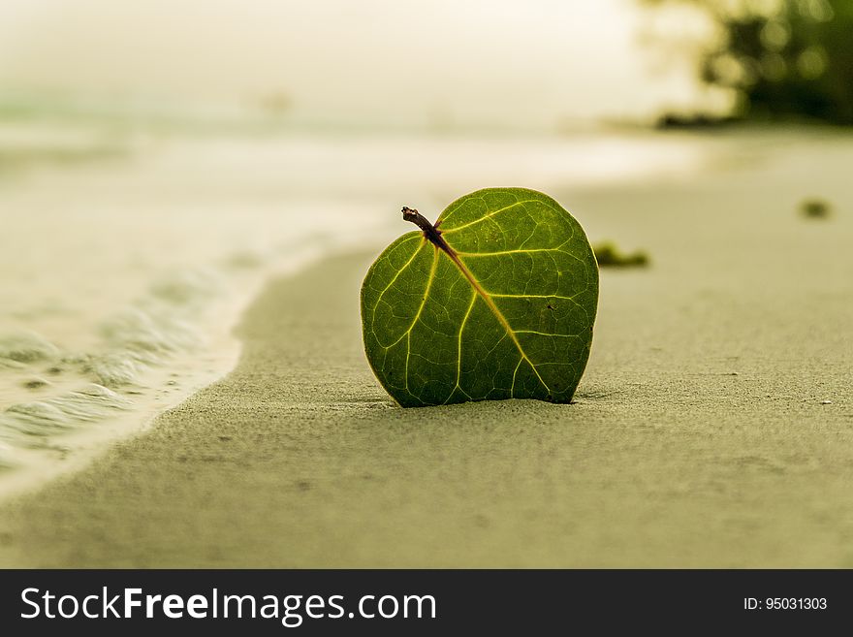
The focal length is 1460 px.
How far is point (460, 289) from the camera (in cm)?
75.1
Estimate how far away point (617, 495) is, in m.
0.640
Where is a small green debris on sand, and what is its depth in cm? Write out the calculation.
Position in the image: (618, 257)
Edge pixels: (592, 249), (647, 263)
Apparent span = √((647 - 592)² + (263 - 249)²) = 57 px
Real span ≈ 5.1 cm
Distance = focal length × real span / apparent span = 1460 × 5.1 / 57 = 130.6 cm
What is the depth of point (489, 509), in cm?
62.9
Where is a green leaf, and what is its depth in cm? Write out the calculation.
Position in the image: (484, 302)
Edge pixels: (367, 355), (592, 254)
Apparent span = √((592 - 367)² + (355 - 254)²) = 247 px
Real span ≈ 12.7 cm
Distance = focal length × real span / apparent span = 1460 × 12.7 / 247 = 75.1 cm
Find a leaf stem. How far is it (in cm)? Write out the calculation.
Position in the image: (426, 229)
Edge pixels: (403, 206), (455, 254)
Apparent span = √((455 - 403)² + (254 - 206)²) = 71 px
Real span ≈ 3.6 cm
Distance = focal length × real span / apparent span = 1460 × 3.6 / 71 = 74.0 cm
